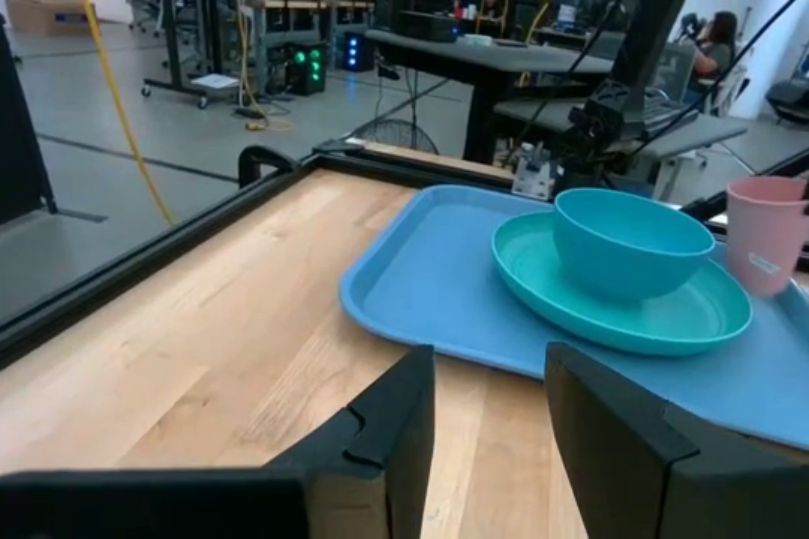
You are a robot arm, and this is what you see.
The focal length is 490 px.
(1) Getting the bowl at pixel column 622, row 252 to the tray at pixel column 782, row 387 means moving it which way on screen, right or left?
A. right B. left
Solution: A. right
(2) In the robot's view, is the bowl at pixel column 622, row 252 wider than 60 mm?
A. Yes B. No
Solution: A. Yes
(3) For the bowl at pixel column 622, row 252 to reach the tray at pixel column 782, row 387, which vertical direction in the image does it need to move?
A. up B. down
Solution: B. down
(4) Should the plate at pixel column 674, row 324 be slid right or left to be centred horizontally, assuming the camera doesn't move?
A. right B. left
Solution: B. left
